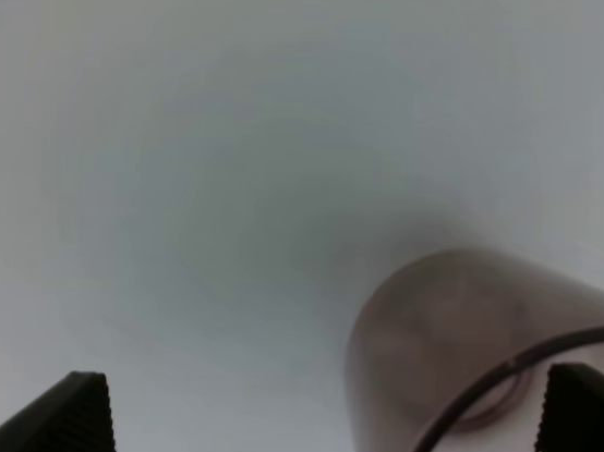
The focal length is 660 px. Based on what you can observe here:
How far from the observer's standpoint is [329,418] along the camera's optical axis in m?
0.185

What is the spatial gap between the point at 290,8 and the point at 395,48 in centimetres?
2.9

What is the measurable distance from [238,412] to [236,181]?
0.210 ft

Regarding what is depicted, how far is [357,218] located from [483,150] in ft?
0.125

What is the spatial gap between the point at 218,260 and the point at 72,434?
7.9 cm

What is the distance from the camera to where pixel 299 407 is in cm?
18.4

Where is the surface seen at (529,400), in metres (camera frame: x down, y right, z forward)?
(0.049, 0.064, 0.188)

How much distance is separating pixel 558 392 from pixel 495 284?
0.227 ft

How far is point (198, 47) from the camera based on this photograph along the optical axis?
171 mm

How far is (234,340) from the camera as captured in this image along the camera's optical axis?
0.181 meters

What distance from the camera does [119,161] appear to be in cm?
17.4

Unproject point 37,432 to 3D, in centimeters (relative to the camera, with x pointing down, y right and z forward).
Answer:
(3.0, -3.8, 9.6)

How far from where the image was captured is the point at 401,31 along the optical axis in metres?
0.172

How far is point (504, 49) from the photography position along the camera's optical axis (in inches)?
6.82

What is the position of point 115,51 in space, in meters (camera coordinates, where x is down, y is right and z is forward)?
(-0.044, -0.048, 0.170)

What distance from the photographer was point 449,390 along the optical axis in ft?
0.588

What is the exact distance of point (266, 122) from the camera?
6.84 inches
